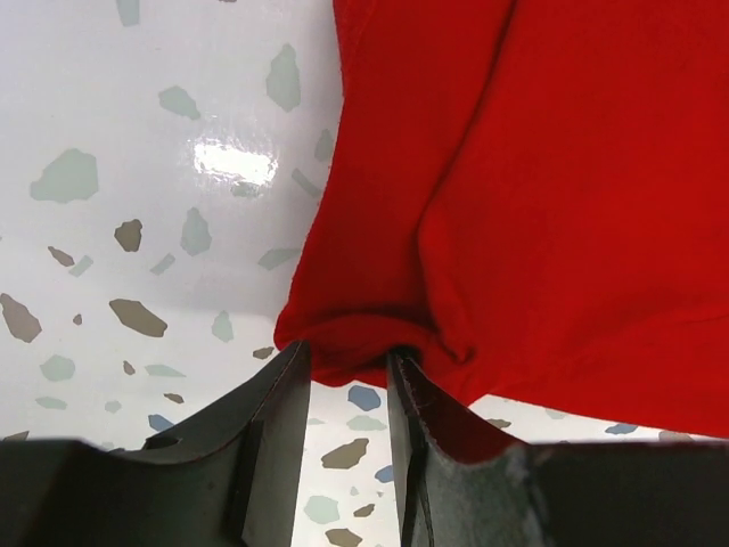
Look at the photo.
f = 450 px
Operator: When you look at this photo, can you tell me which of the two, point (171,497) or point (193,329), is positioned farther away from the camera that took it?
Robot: point (193,329)
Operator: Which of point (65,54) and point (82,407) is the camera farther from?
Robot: point (82,407)
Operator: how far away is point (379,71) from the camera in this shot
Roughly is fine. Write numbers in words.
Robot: twelve centimetres
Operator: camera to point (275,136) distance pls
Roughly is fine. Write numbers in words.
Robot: thirteen centimetres
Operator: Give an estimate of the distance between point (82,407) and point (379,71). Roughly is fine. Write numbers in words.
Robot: eighteen centimetres
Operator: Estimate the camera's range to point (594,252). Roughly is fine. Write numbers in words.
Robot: fifteen centimetres
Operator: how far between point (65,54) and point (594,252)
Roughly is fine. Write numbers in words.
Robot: seventeen centimetres
